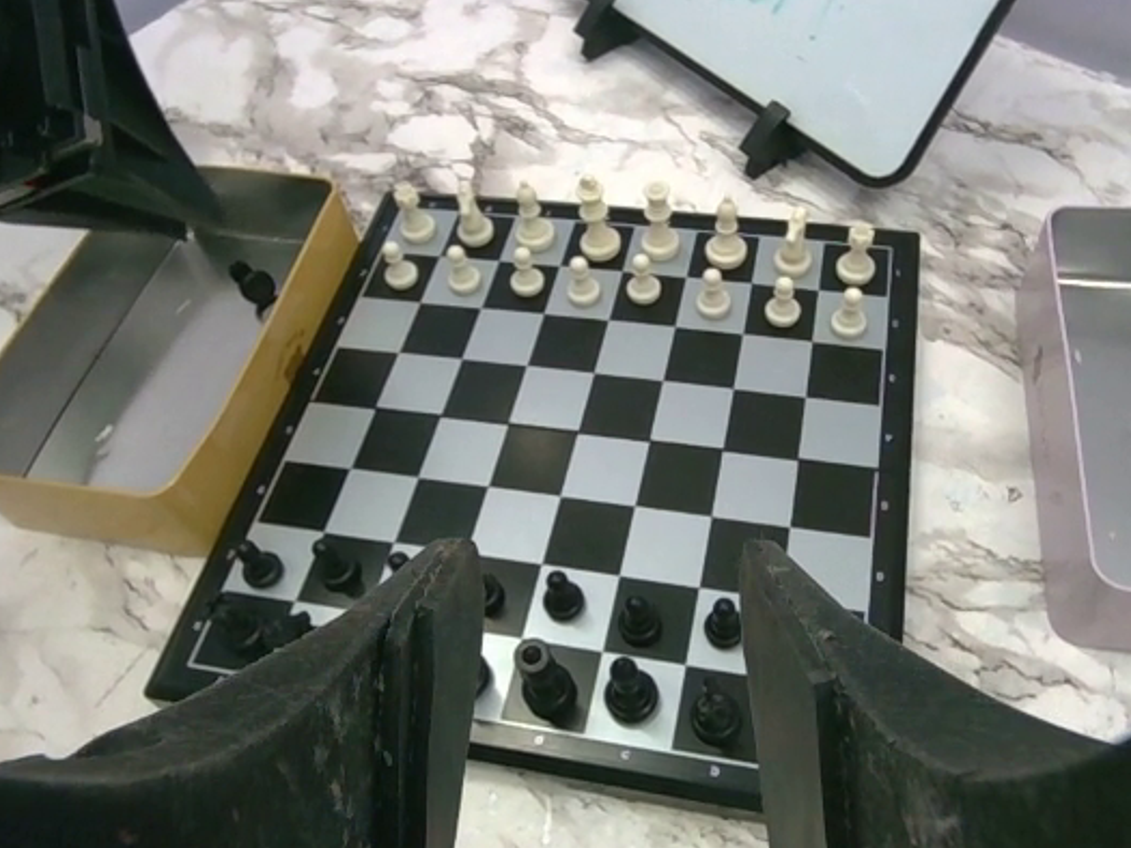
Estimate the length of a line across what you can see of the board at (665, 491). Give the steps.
Physical size ≈ 27.7 cm
Opposite edges: (279, 418), (906, 537)
Apparent size = √((906 - 279)² + (537 - 418)²) = 638 px
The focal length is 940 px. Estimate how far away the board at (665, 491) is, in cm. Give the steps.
Distance from the camera = focal length × physical size / apparent size = 940 × 27.7 / 638 = 40.8 cm
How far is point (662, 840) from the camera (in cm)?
32.9
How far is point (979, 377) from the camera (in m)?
0.428
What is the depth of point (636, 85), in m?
0.567
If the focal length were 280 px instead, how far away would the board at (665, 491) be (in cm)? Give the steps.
Distance from the camera = focal length × physical size / apparent size = 280 × 27.7 / 638 = 12.2 cm
